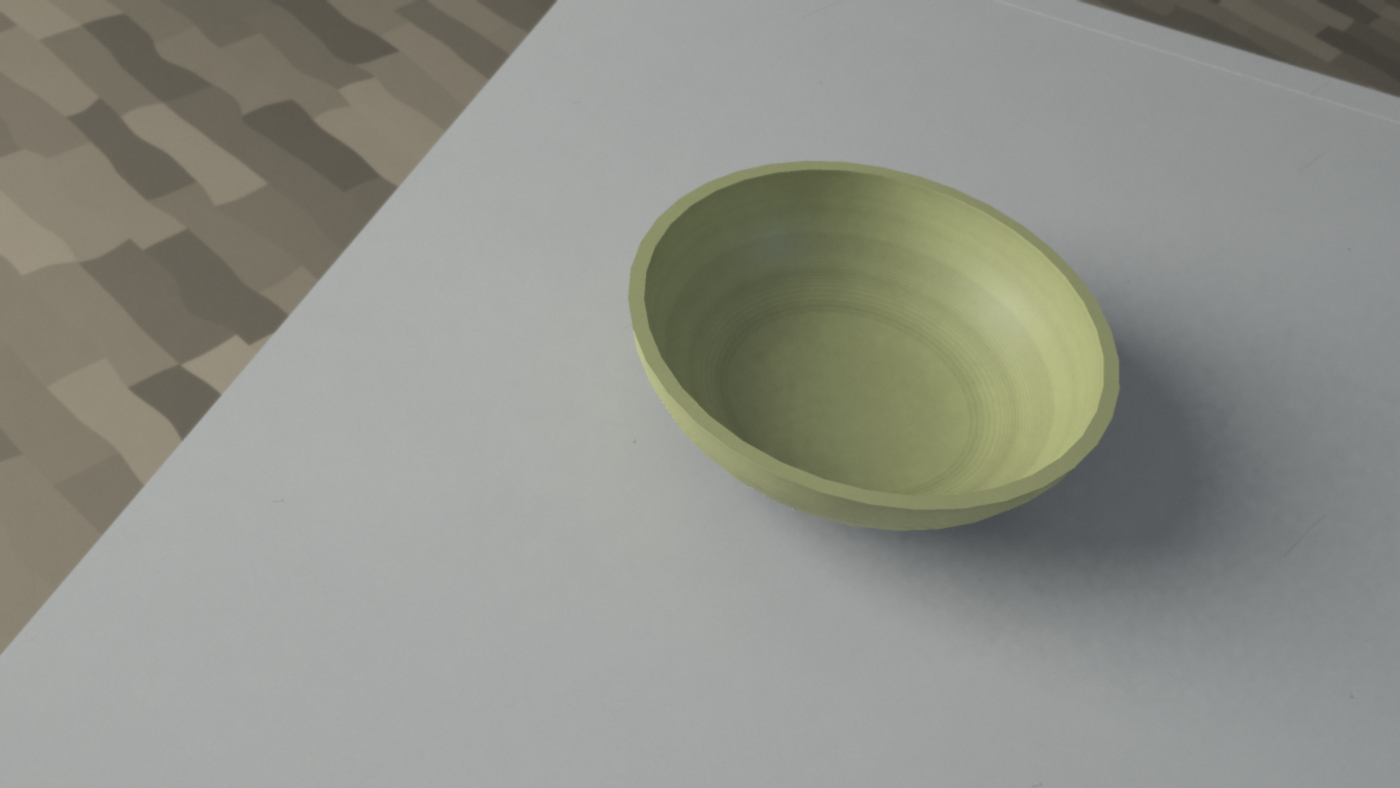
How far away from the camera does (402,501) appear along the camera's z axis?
252 mm

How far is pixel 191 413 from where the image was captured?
2.990ft

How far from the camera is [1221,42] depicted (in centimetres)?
145.4

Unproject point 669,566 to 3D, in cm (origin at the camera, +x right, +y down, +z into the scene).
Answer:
(-0.6, 3.1, 25.1)

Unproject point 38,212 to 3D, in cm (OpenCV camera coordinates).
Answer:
(-48.6, -13.3, 102.1)

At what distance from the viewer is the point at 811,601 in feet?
0.819

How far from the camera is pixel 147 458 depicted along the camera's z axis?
88.1cm

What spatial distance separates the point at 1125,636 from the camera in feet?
0.835

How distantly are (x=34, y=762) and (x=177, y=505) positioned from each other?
5.1 cm

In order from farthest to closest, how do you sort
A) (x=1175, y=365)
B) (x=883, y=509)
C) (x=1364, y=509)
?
(x=1175, y=365) > (x=1364, y=509) > (x=883, y=509)

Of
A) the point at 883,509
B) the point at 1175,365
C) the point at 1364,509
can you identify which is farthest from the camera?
the point at 1175,365

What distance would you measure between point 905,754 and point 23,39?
1.162 m

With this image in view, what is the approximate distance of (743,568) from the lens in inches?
9.95

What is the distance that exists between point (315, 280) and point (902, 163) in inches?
29.34

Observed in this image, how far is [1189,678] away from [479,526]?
0.430 feet

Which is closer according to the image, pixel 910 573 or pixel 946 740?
pixel 946 740

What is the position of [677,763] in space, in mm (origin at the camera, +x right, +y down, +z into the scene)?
(-4, 60, 224)

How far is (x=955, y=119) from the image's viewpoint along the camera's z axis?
1.193 feet

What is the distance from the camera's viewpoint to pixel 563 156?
329 mm

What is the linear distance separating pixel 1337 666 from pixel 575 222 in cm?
18.0

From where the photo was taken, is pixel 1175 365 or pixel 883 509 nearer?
pixel 883 509

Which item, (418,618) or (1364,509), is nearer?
(418,618)

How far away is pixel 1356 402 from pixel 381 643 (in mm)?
218
